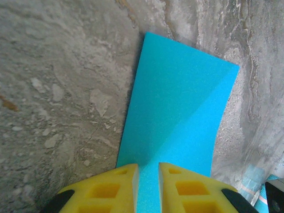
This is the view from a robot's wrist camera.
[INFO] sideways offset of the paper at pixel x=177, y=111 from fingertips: Right by 2 centimetres.
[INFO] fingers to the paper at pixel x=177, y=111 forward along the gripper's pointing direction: 2 centimetres.
